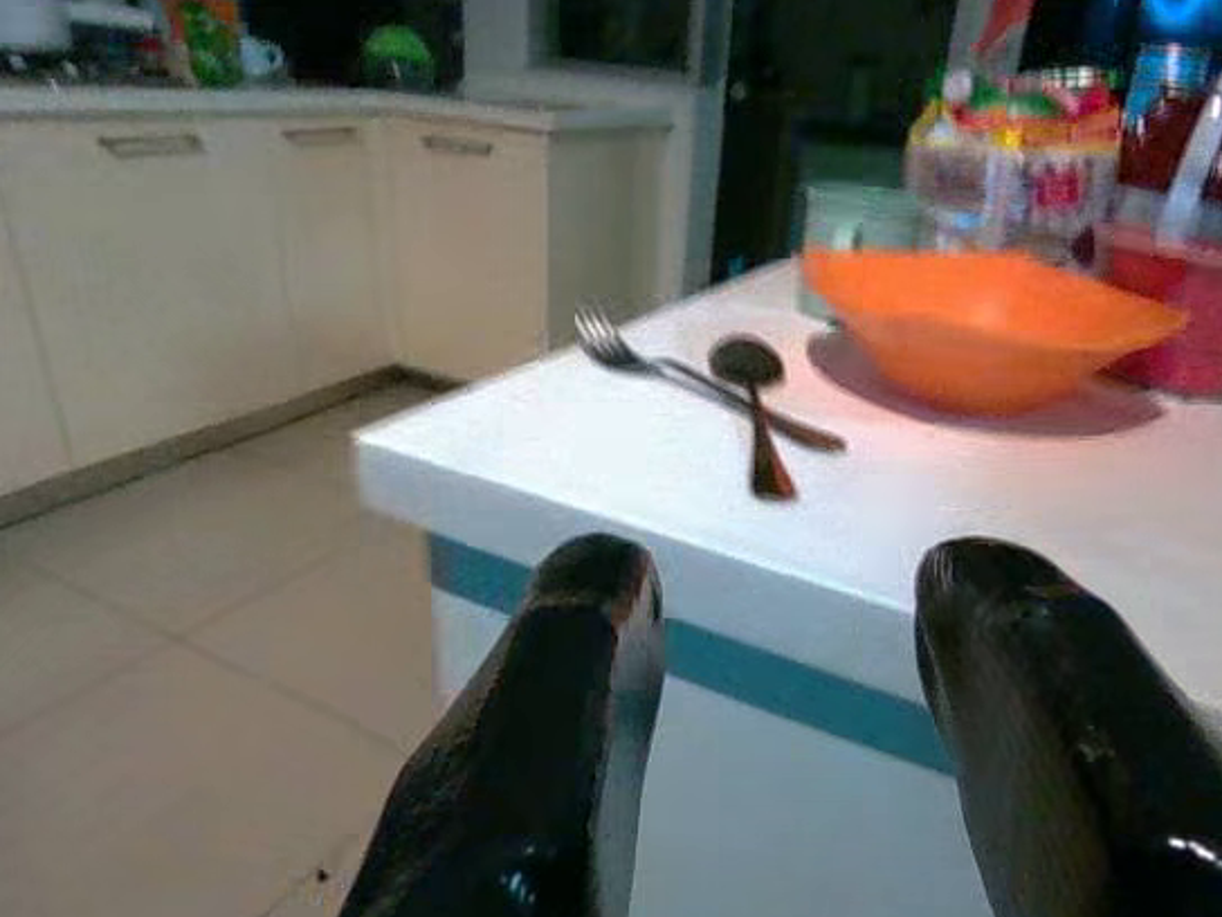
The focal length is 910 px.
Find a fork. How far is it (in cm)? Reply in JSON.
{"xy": [600, 342], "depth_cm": 51.0}
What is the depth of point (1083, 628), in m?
0.077
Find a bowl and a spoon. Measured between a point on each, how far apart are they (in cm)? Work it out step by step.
Bowl: pixel (1000, 309), depth ≈ 54.2 cm
Spoon: pixel (742, 358), depth ≈ 50.1 cm
Offset across the image ≈ 16.0 cm
Depth offset = 54.2 - 50.1 = 4.1 cm
Total distance = √(offset across the image² + depth offset²) = √(16.0² + 4.1²) = 16.5 cm
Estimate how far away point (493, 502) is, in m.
0.360
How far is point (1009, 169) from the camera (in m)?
0.625
